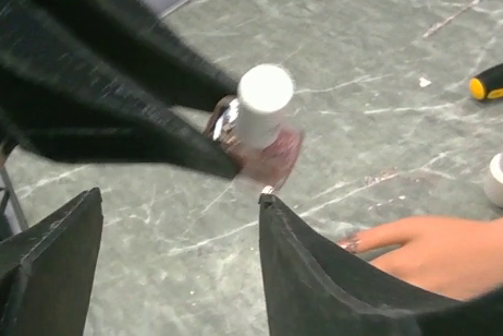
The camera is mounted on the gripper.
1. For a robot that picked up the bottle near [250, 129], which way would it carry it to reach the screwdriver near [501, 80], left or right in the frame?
right
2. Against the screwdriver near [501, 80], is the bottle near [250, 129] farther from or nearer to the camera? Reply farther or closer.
closer
